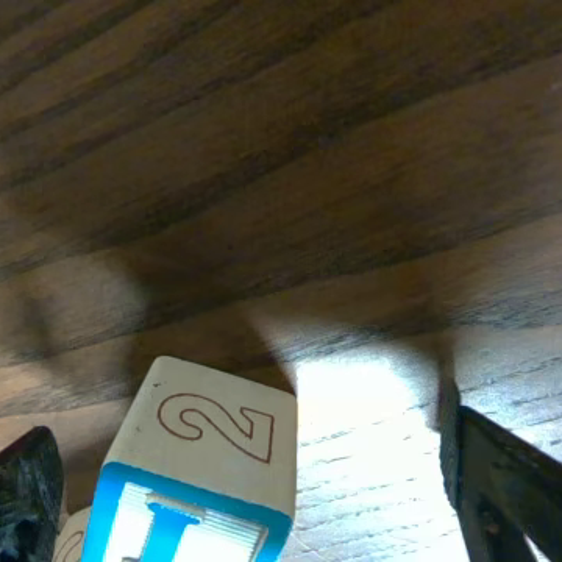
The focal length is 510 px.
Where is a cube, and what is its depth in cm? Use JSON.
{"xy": [197, 483], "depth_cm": 7.5}
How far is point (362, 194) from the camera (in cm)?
8.5
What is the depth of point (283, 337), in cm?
9.7
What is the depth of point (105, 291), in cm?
9.8
